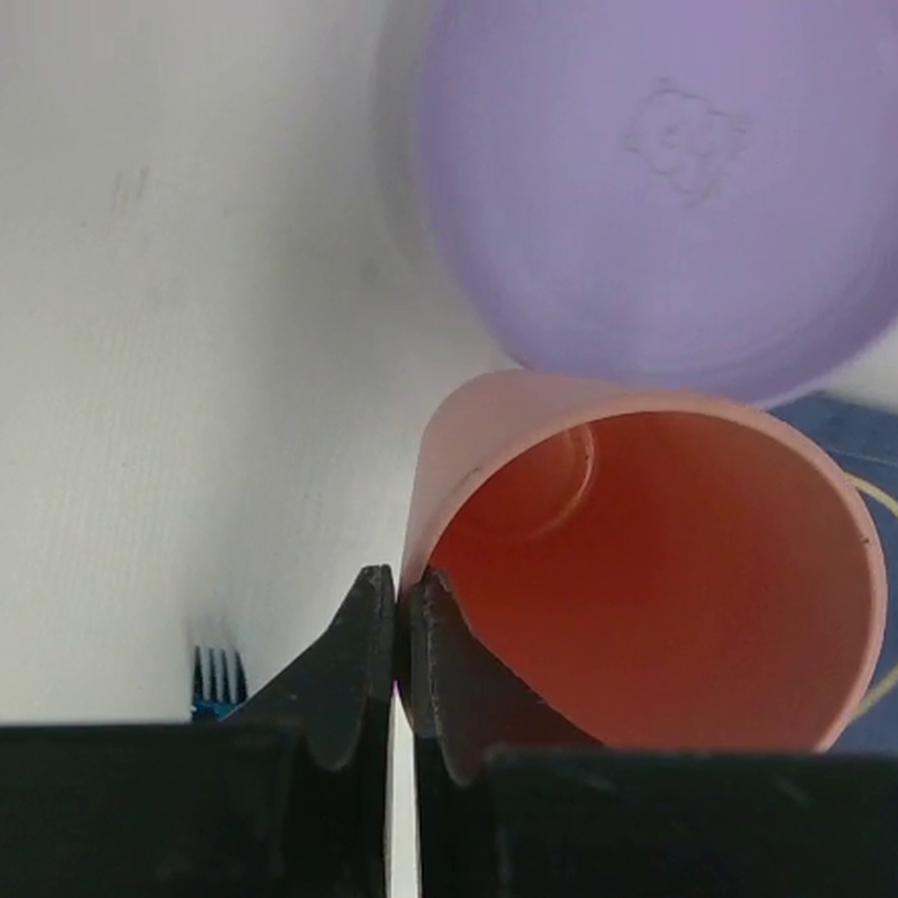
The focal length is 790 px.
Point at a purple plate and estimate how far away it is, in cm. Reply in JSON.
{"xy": [688, 193], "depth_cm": 28.9}
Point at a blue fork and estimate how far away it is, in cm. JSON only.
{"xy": [219, 690], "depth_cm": 32.3}
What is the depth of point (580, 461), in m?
0.244
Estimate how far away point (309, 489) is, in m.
0.310
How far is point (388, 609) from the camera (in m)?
0.122
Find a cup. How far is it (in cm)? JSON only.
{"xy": [665, 558], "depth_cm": 19.6}
